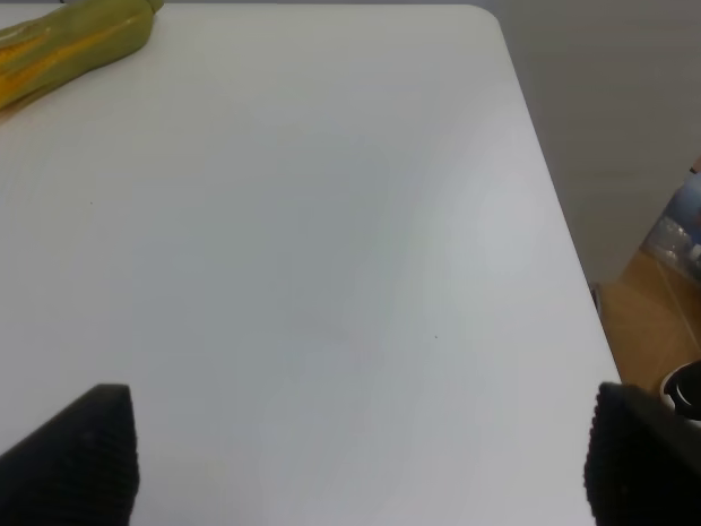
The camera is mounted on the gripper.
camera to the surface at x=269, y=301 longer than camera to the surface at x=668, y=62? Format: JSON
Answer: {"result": false}
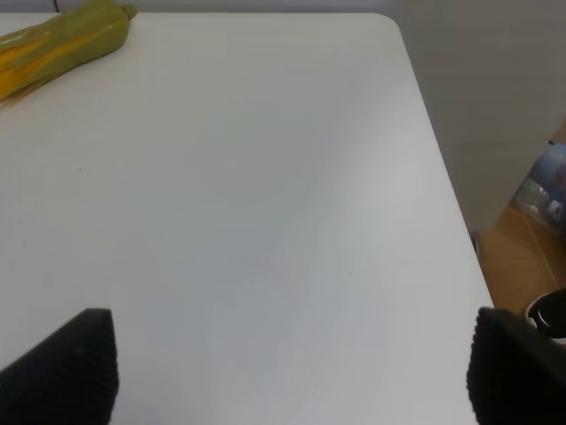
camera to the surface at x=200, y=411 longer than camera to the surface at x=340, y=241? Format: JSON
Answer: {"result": false}
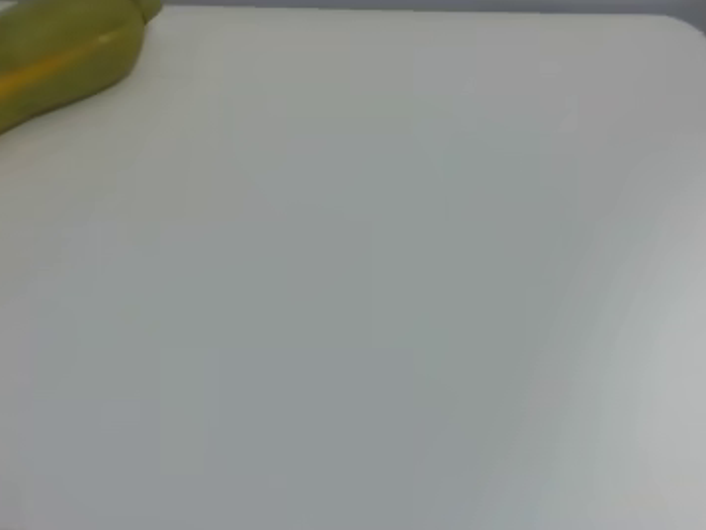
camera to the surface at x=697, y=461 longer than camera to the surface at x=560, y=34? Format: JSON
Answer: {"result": false}
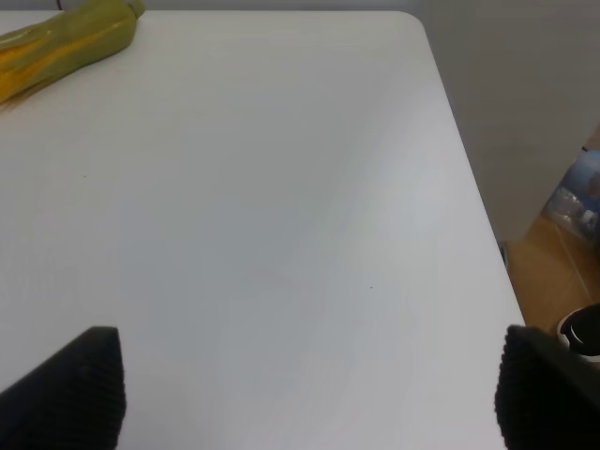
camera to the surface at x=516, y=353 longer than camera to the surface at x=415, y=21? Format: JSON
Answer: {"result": false}
